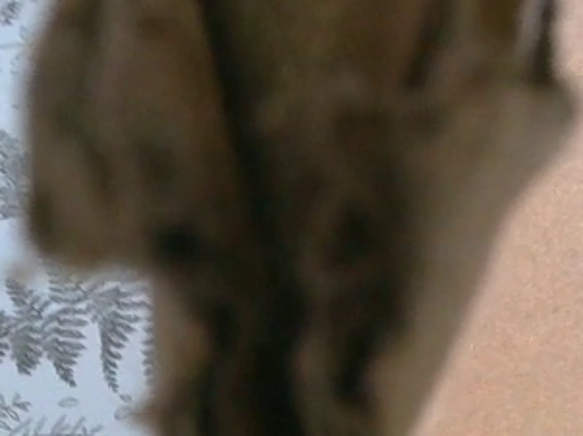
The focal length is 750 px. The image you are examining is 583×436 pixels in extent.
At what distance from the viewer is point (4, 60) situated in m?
0.313

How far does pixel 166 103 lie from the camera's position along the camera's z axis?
0.051 metres

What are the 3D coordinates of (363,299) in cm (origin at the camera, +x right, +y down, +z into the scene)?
(0.5, 0.6, 5.2)

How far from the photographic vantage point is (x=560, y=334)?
0.336 ft

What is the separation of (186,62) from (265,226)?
0.013 m

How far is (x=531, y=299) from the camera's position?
0.315 feet

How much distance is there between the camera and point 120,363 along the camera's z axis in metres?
0.216

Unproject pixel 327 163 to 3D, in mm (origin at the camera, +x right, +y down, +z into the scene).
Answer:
(2, -4, 52)

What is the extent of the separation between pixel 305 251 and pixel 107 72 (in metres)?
0.018

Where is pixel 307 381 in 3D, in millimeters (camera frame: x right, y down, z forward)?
(1, 11, 51)

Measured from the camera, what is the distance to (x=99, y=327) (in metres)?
0.225

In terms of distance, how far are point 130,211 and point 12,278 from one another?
206 mm

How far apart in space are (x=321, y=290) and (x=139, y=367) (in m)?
0.174

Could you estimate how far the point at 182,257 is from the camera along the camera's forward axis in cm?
5.1

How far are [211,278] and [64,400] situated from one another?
175mm

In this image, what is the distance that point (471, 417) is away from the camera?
0.110m

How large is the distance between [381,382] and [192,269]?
0.015 meters

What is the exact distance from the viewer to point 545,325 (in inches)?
3.94
